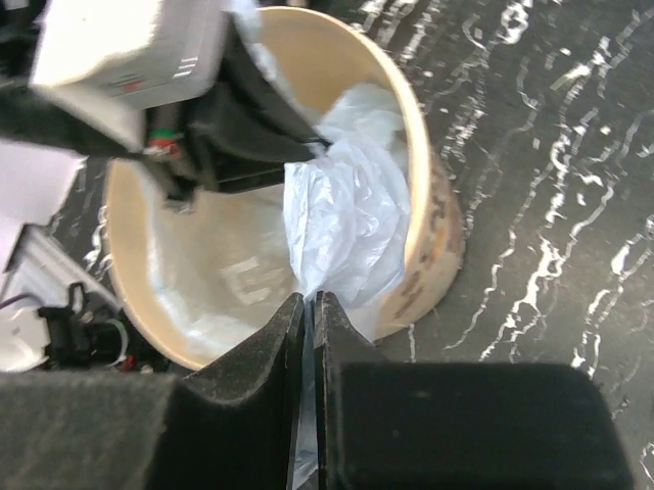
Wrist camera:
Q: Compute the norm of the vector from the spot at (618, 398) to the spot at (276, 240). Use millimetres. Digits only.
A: 328
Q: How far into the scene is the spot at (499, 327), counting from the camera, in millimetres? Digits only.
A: 425
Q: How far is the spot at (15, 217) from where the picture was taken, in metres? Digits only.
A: 0.766
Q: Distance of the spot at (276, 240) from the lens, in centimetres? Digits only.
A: 39.9
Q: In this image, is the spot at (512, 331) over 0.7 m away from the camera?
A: no
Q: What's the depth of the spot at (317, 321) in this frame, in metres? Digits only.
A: 0.126
